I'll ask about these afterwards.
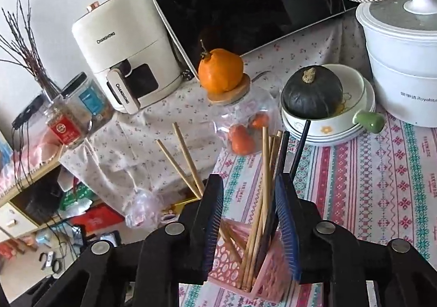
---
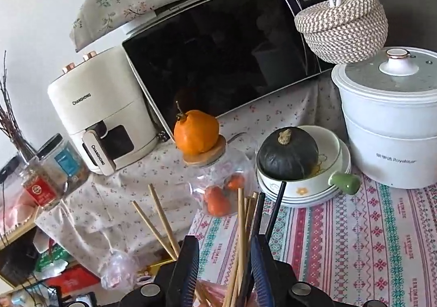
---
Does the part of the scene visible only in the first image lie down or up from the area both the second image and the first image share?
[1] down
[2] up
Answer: [1] down
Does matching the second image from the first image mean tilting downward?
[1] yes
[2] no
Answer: [2] no
